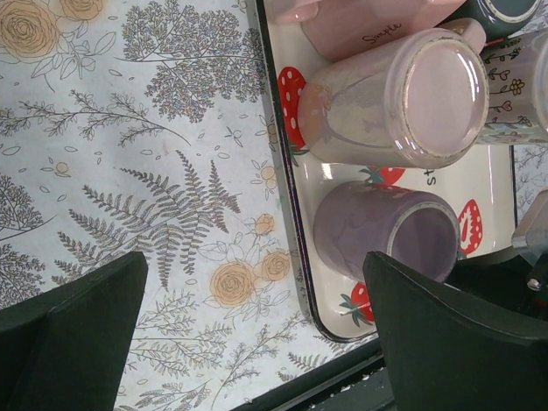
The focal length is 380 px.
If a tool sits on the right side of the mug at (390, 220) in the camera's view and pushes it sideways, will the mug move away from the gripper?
No
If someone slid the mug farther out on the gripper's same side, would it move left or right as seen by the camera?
Right
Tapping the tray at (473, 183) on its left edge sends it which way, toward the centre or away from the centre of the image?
Away from the centre
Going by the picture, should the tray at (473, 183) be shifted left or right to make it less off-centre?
Left
